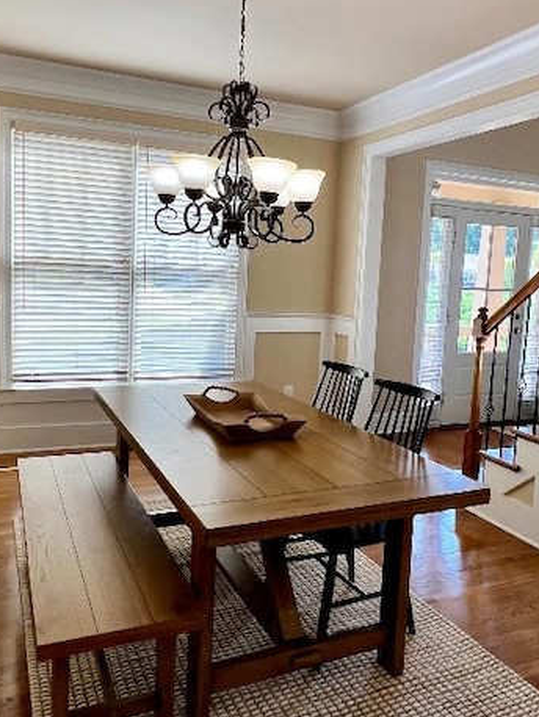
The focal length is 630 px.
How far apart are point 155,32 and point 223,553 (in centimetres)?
281

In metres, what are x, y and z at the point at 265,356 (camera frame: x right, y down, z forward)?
(-0.03, -0.03, 5.25)

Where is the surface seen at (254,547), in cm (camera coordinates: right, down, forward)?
(-7, 92, 313)

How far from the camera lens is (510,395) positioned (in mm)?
5955

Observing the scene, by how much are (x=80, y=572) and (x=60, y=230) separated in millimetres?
3076

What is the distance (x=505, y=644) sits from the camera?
2486mm

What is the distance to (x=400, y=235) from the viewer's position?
5.23 metres

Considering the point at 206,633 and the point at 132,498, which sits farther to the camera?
the point at 132,498

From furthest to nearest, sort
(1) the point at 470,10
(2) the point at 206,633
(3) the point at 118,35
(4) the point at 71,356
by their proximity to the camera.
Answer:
(4) the point at 71,356, (3) the point at 118,35, (1) the point at 470,10, (2) the point at 206,633

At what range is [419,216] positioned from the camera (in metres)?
5.30

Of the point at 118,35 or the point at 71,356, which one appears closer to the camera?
the point at 118,35

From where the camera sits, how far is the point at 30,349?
14.8 feet

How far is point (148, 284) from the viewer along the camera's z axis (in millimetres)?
4782

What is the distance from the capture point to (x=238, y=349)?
16.8 feet

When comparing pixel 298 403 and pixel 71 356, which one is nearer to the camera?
pixel 298 403

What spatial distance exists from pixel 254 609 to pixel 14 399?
114 inches

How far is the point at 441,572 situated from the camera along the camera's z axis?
3063mm

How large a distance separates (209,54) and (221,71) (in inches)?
13.6

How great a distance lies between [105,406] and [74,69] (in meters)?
2.62

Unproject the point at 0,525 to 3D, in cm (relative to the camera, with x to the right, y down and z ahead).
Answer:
(-141, 87, 337)

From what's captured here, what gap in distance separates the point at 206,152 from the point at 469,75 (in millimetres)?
1928

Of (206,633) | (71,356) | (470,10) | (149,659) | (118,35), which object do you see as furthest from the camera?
(71,356)

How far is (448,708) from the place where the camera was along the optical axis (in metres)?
2.11
